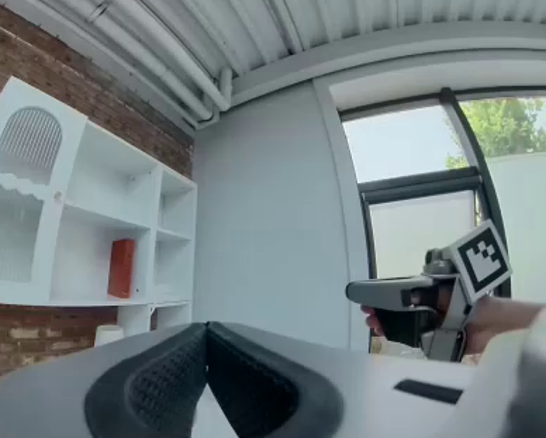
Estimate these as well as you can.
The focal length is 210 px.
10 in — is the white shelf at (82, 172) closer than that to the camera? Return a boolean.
False
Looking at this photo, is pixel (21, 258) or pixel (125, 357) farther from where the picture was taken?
pixel (21, 258)
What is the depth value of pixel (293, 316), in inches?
44.4
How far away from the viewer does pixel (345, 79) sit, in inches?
54.7
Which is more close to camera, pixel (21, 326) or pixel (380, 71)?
pixel (21, 326)
